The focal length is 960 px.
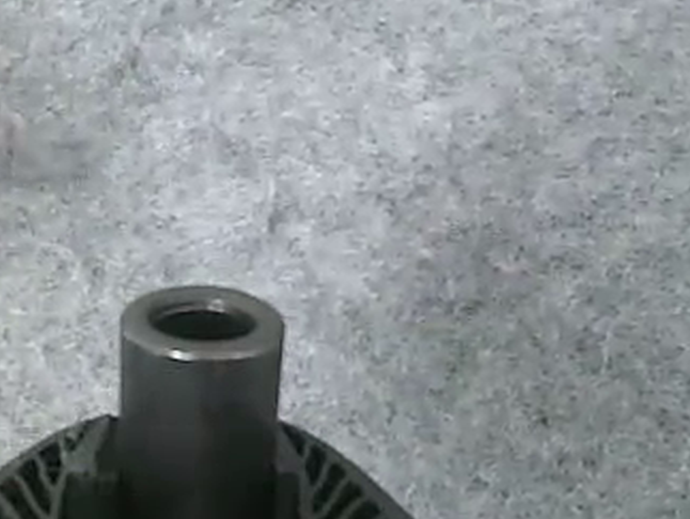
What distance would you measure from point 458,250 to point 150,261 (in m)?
0.08

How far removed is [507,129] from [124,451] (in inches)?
6.28

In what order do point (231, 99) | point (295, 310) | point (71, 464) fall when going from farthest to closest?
point (231, 99) → point (295, 310) → point (71, 464)

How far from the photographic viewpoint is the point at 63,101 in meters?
0.28

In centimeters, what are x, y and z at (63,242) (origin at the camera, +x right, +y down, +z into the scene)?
(-7.8, -0.5, 26.0)

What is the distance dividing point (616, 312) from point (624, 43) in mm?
72

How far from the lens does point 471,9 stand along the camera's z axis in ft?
0.87

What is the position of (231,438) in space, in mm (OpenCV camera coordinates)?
(-14, 22, 114)

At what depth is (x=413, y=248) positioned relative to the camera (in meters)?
0.24

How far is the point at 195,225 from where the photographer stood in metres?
0.26

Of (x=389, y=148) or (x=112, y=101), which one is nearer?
(x=389, y=148)

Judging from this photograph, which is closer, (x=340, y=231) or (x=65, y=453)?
(x=65, y=453)

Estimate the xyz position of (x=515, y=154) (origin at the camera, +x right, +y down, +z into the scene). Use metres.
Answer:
(0.042, -0.026, 0.248)

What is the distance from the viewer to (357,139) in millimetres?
257

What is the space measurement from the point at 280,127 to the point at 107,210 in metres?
0.05

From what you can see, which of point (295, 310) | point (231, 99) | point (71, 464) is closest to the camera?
point (71, 464)

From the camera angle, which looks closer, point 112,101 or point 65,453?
point 65,453

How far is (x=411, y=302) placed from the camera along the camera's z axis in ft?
0.78

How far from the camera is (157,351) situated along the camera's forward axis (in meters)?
0.11

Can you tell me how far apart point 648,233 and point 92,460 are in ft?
0.52

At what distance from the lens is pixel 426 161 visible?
0.25 metres

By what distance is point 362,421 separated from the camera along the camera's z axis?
0.746 ft

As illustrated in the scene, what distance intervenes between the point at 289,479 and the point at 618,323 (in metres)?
0.13
